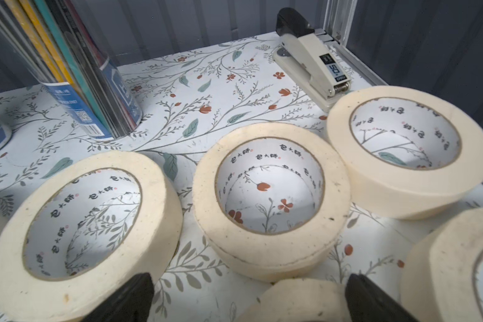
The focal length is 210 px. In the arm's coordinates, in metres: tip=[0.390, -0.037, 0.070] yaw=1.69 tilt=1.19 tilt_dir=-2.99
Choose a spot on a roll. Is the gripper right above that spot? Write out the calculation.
Roll: pixel (413, 148)
Where the gripper would land: (256, 298)
Gap right in the picture ≈ 0.157 m
Gap up in the picture ≈ 0.125 m
Picture right, in the arm's axes = (cos(yaw), sin(yaw)) = (cos(1.69), sin(1.69)) = (-0.119, 0.993)
Picture up, in the arm's axes = (-sin(yaw), cos(yaw)) = (-0.993, -0.119)
Move = gap right × picture right + gap up × picture up = 0.157 × (-0.119, 0.993) + 0.125 × (-0.993, -0.119) = (-0.143, 0.141) m
Goal = tip + move = (0.390, -0.037) + (-0.143, 0.141) = (0.247, 0.104) m
Length of the move = √((-0.143)² + 0.141²) = 0.201 m
Lined up (within 0.02 m)? 0.201 ≥ 0.02, so no
